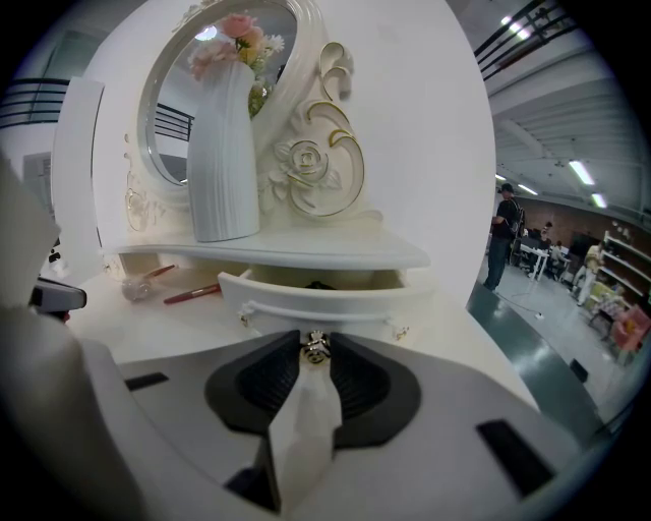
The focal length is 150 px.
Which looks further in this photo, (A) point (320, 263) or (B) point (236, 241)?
(B) point (236, 241)

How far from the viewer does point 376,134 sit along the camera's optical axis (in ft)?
0.605

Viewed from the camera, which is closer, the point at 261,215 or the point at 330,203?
the point at 330,203

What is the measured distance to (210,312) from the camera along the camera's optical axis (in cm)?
17.5

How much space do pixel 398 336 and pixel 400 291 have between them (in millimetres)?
40

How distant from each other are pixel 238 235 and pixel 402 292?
0.590ft

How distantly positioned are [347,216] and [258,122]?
0.203m

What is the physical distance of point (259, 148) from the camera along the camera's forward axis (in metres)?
0.200

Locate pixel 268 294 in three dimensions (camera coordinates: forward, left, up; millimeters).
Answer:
(109, 39, -25)

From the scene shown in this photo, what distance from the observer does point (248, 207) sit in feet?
0.572

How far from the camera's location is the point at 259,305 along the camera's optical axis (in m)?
0.112

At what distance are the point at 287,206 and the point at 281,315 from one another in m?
0.186

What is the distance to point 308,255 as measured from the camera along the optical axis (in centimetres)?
12.0

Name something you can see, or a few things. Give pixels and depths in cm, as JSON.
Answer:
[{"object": "shelf", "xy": [305, 247], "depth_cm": 13.8}]

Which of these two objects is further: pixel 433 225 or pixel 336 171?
pixel 433 225

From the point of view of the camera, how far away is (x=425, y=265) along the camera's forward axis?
0.120 meters

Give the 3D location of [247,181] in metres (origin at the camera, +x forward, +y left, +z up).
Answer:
(0.164, 0.089, 0.096)

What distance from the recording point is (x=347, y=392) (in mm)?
77
